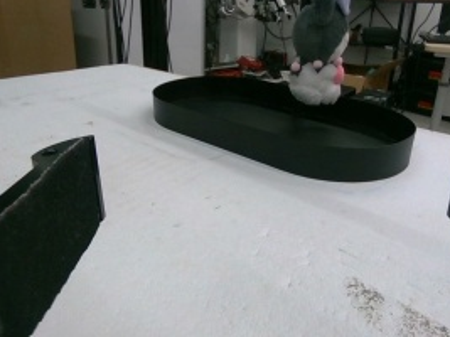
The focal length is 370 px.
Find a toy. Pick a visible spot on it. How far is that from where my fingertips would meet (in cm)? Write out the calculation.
Where the fingertips would meet: at (264, 155), depth ~ 11.2 cm
Toy: at (321, 27), depth ~ 34.8 cm
Forward = object depth - fingertip depth = 34.8 - 11.2 = 23.6 cm
Right of the fingertips ~ 7.2 cm
Down from the fingertips ~ -10.8 cm
Distance = sqrt(forward**2 + right**2 + down**2) = sqrt(23.6**2 + 7.2**2 + (-10.8)**2) = 26.9 cm
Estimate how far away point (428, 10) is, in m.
2.754
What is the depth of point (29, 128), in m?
0.384
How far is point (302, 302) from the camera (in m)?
0.172
